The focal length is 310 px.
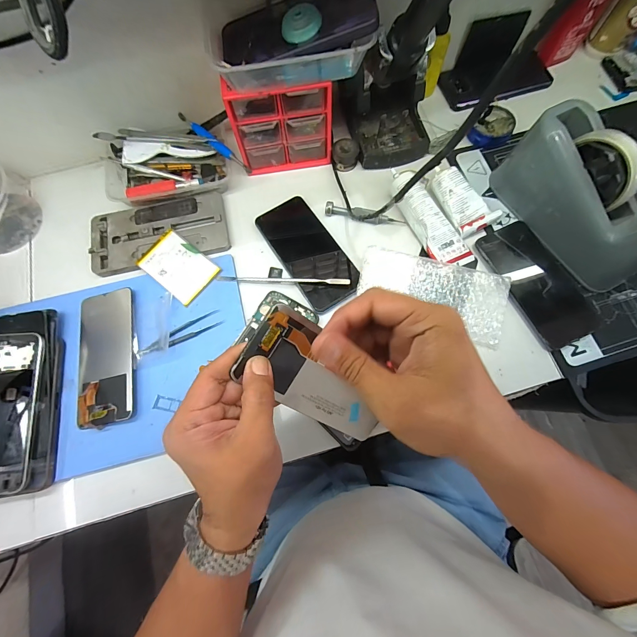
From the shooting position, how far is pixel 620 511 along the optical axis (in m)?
0.23

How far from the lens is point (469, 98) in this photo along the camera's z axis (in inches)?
18.86

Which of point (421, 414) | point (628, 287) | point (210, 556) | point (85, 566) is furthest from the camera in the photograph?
point (85, 566)

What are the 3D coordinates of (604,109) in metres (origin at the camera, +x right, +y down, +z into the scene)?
(0.438, -0.320, 0.479)

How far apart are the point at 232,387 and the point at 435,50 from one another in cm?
51.9

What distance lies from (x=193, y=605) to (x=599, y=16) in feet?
2.84

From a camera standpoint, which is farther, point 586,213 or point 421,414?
point 586,213

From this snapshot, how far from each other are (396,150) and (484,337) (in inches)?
10.87

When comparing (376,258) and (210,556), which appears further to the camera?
(376,258)

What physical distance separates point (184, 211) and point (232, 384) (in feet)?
0.98

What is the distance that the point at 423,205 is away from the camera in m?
0.40

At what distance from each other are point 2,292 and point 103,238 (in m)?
0.15

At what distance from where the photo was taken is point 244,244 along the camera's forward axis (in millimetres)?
423

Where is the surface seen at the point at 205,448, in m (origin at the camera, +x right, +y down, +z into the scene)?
(-0.075, 0.087, 0.208)

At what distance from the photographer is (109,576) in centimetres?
104.4

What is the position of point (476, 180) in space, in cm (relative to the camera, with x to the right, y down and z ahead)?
(22.2, -19.4, 44.1)

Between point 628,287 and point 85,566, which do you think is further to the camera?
point 85,566

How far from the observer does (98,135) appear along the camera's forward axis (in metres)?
0.42

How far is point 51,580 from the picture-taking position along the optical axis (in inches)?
36.43

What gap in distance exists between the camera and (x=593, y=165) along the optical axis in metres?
0.34

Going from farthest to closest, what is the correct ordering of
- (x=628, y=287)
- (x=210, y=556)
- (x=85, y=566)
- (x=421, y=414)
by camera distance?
(x=85, y=566) > (x=628, y=287) > (x=210, y=556) > (x=421, y=414)

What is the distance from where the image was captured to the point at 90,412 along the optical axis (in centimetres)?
35.0

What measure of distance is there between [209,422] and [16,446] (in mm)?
288
